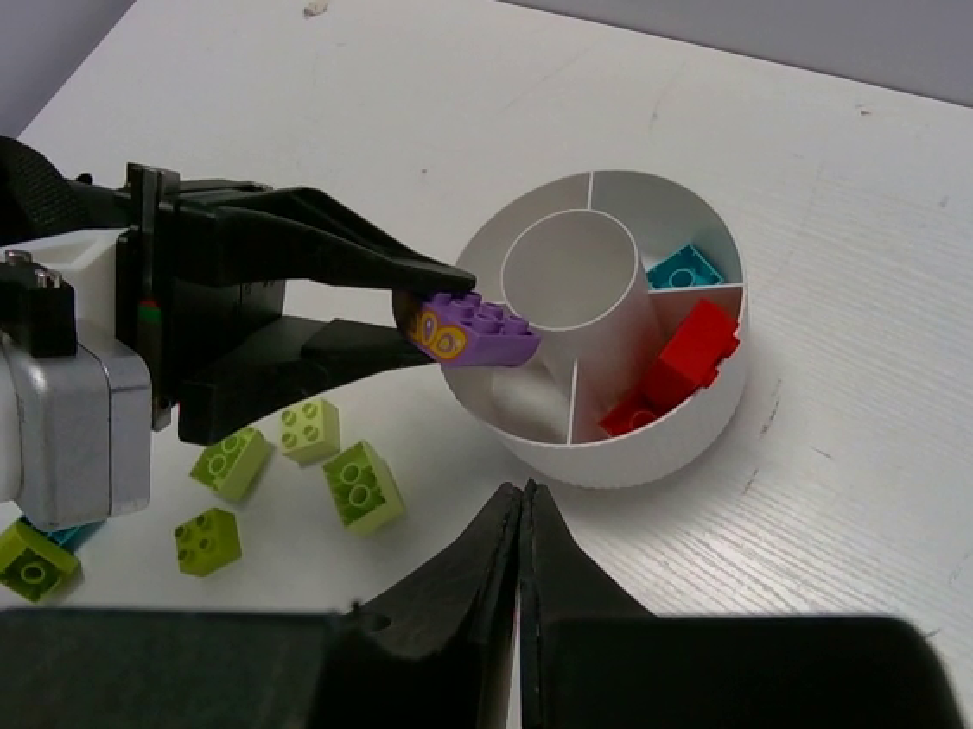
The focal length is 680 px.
Prompt: Would a person facing the camera see the cyan brick located at (685, 266) to the right of the green bricks?
Response: no

Prompt: In image coordinates where x increases rightward, what sign, negative or positive, does the horizontal displacement from the green bricks to the cyan brick located at (685, 266) have?
Response: positive

